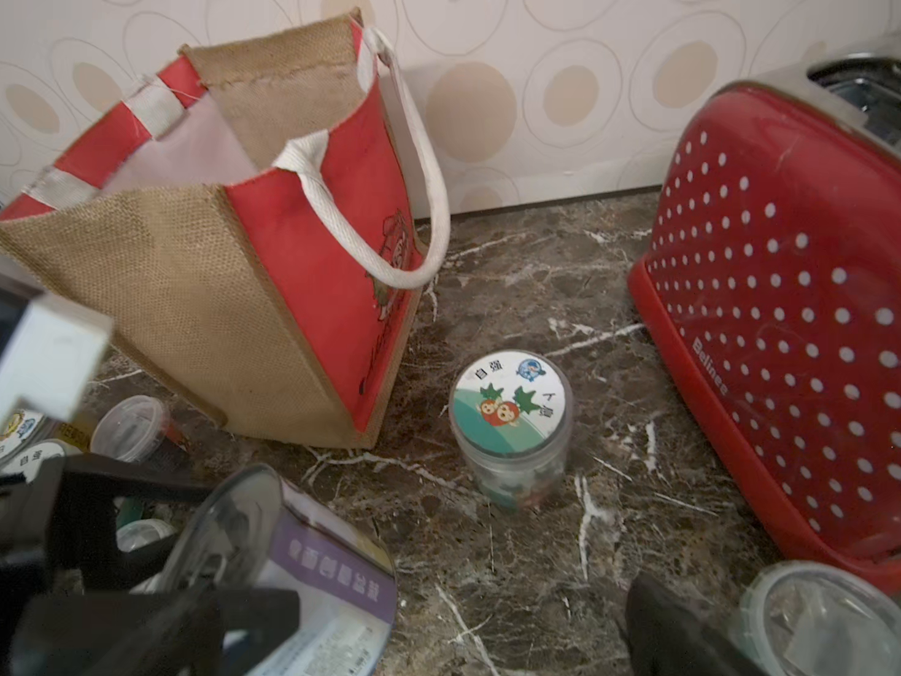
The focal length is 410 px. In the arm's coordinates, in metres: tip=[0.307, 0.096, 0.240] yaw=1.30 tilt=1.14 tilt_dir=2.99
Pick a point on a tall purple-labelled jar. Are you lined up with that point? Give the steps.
Tall purple-labelled jar: pixel (333, 592)
Spot straight below the gripper: (511, 674)
Gap right in the image ≈ -0.059 m
Gap up in the image ≈ 0.019 m
Image right, in the arm's axes = (cos(yaw), sin(yaw)) = (cos(1.30), sin(1.30)) = (0.267, 0.964)
Image up, in the arm's axes = (-sin(yaw), cos(yaw)) = (-0.964, 0.267)
Move = gap right × image right + gap up × image up = -0.059 × (0.267, 0.964) + 0.019 × (-0.964, 0.267) = (-0.034, -0.052) m
New position = tip + move = (0.307, 0.096) + (-0.034, -0.052) = (0.273, 0.044) m
Distance to move = √((-0.034)² + (-0.052)²) = 0.062 m
Lined up (within 0.02 m)? 0.062 ≥ 0.02, so no
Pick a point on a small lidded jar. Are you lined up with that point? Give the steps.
Small lidded jar: pixel (837, 644)
Spot straight below the gripper: (511, 674)
Gap right in the image ≈ 0.160 m
Gap up in the image ≈ 0.007 m
Image right, in the arm's axes = (cos(yaw), sin(yaw)) = (cos(1.30), sin(1.30)) = (0.267, 0.964)
Image up, in the arm's axes = (-sin(yaw), cos(yaw)) = (-0.964, 0.267)
Move = gap right × image right + gap up × image up = 0.160 × (0.267, 0.964) + 0.007 × (-0.964, 0.267) = (0.036, 0.156) m
New position = tip + move = (0.307, 0.096) + (0.036, 0.156) = (0.343, 0.252) m
Distance to move = √(0.036² + 0.156²) = 0.160 m
Lined up (within 0.02 m)? 0.160 ≥ 0.02, so no
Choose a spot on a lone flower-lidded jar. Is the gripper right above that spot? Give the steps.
Lone flower-lidded jar: pixel (512, 414)
Spot straight below the gripper: (511, 674)
Gap right in the image ≈ 0.024 m
Gap up in the image ≈ 0.128 m
Image right, in the arm's axes = (cos(yaw), sin(yaw)) = (cos(1.30), sin(1.30)) = (0.267, 0.964)
Image up, in the arm's axes = (-sin(yaw), cos(yaw)) = (-0.964, 0.267)
Move = gap right × image right + gap up × image up = 0.024 × (0.267, 0.964) + 0.128 × (-0.964, 0.267) = (-0.117, 0.057) m
New position = tip + move = (0.307, 0.096) + (-0.117, 0.057) = (0.190, 0.153) m
Distance to move = √((-0.117)² + 0.057²) = 0.130 m
Lined up (within 0.02 m)? 0.130 ≥ 0.02, so no
